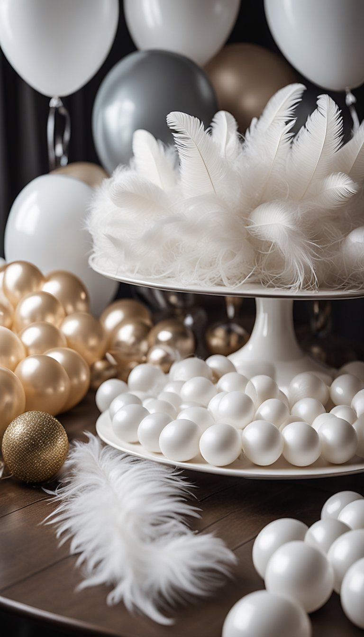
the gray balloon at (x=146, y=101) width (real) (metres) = 0.2
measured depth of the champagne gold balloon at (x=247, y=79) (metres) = 1.9
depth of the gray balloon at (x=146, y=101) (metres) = 1.8
